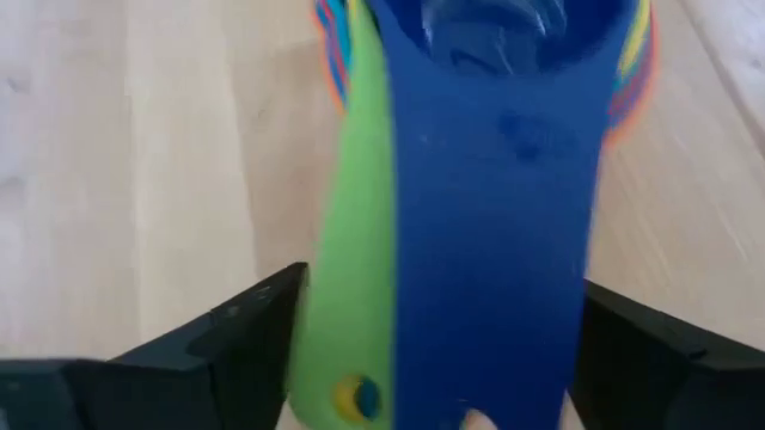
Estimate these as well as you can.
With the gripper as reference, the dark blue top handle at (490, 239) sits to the right.
